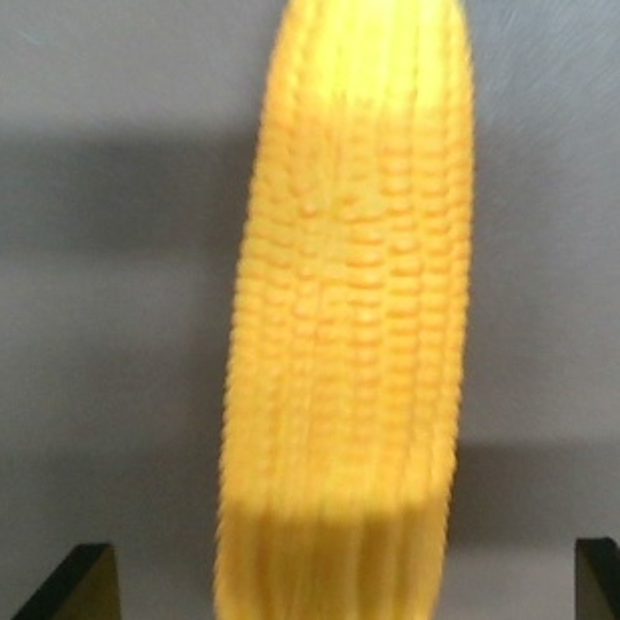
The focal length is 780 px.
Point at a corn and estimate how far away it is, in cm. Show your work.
Pixel: (344, 378)
Edges: (237, 274), (467, 291)
Apparent span = √((467 − 237)² + (291 − 274)²) = 231 px
Physical span ≈ 4.7 cm
Depth = focal length × physical span ÷ apparent span = 780 × 4.7 ÷ 231 = 15.9 cm
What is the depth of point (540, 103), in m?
0.18
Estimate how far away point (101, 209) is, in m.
0.18
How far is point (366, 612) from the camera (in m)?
0.16
